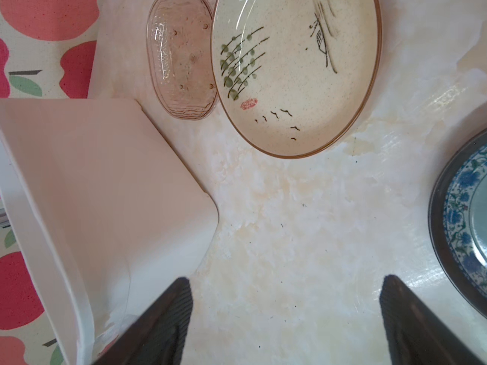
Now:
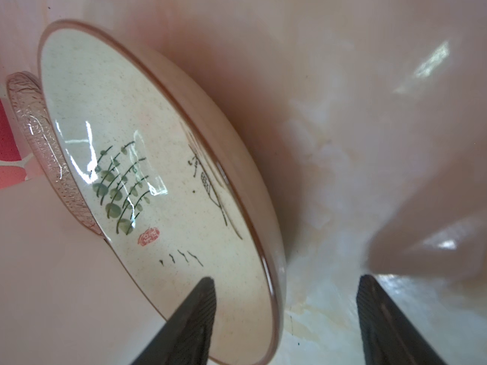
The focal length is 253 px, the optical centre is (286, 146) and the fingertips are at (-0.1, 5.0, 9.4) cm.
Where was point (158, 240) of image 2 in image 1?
[255, 107]
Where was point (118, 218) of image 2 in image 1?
[230, 88]
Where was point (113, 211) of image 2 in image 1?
[228, 82]
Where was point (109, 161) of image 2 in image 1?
[235, 46]
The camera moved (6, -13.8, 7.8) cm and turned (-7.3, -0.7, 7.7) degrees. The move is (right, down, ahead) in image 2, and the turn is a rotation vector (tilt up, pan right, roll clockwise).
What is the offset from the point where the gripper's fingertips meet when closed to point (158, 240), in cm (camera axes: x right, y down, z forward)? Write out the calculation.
Match in image 1: (255, 107)
Lens distortion: small
Without the rotation = (255, 107) rotated by (7.3, 0.7, -7.7) degrees = (250, 78)
Shift in y = 78 - 240 = -162 px
Pixels from centre = 78 - 146 = -68 px
Depth = (focal length * move down - pixels from centre * move ahead) / shift = (253 * (-13.8) - (-68) * 7.8) / (-162) = (-3491.4 - (-530.4)) / (-162) = -2961 / (-162) = 18.3 cm
Right of the camera: about -9.2 cm
Down from the camera: about 6.4 cm
Offset = (right, down, depth) - fingertips = (-9.2, 6.4, 18.3) - (-0.1, 5.0, 9.4) = (-9.1, 1.4, 8.9) cm
Would the fingertips close on that exact spot? no
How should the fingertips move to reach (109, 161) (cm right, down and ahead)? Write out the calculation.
Match in image 1: (235, 46)
Lens distortion: small
Without the rotation = (235, 46) rotated by (7.3, 0.7, -7.7) degrees = (219, 15)
Shift in y = 15 - 161 = -146 px
Pixels from centre = 15 - 146 = -131 px
Depth = (focal length * move down - pixels from centre * move ahead) / shift = (253 * (-13.8) - (-131) * 7.8) / (-146) = (-3491.4 - (-1021.8)) / (-146) = -2469.6 / (-146) = 16.9 cm
Right of the camera = (x - centre x) * depth / focal length = (109 - 286) * 16.9 / 253 = -11.8 cm
Down from the camera = (y - centre y) * depth / focal length = (161 - 146) * 16.9 / 253 = 1.0 cm
Offset = (right, down, depth) - fingertips = (-11.8, 1.0, 16.9) - (-0.1, 5.0, 9.4) = (-11.7, -4.0, 7.5) cm
Would the fingertips close on that exact spot? no
